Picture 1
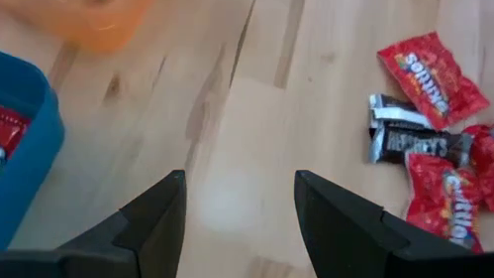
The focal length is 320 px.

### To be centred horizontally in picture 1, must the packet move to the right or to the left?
left

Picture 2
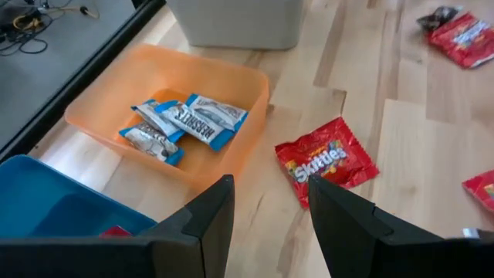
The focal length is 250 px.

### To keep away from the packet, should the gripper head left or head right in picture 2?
left

